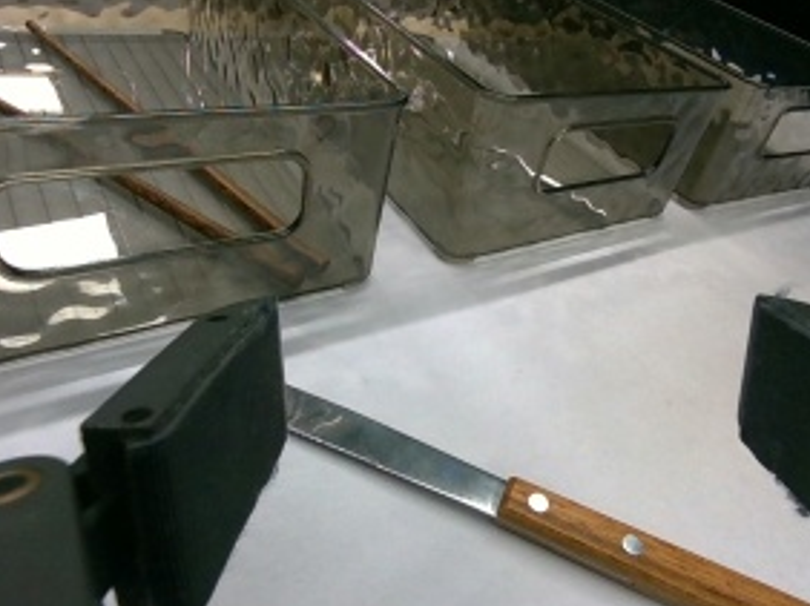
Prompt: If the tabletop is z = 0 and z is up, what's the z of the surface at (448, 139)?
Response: Its height is 5.0 cm.

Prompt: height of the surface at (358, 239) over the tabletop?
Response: It's 2.3 cm up.

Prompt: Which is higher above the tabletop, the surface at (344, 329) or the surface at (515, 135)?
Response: It's the surface at (515, 135).

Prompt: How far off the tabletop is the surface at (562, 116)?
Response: Its height is 6.8 cm.

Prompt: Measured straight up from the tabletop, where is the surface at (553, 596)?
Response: It's 0.0 cm up.

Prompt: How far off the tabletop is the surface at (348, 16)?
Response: It's 6.7 cm up.

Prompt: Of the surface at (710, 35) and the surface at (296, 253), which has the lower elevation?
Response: It's the surface at (296, 253).

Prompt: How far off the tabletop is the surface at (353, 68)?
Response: It's 6.9 cm up.

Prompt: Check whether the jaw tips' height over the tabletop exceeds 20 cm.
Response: No

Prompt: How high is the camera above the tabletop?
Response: The camera is at 15.4 cm.

